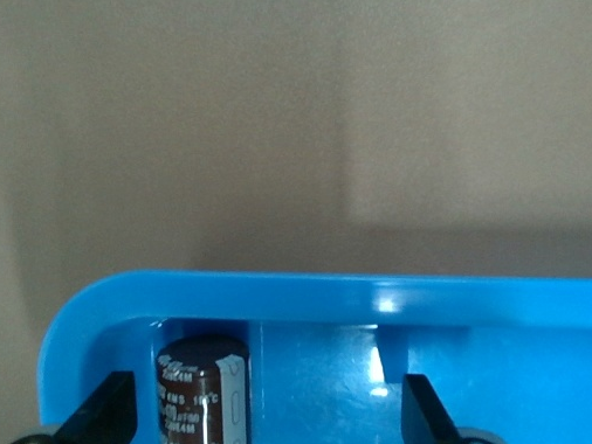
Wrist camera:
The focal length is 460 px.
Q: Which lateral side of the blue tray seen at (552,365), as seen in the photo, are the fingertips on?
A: Left
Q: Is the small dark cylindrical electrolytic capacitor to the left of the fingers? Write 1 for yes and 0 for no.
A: 1
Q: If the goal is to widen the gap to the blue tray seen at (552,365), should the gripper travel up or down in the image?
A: Down
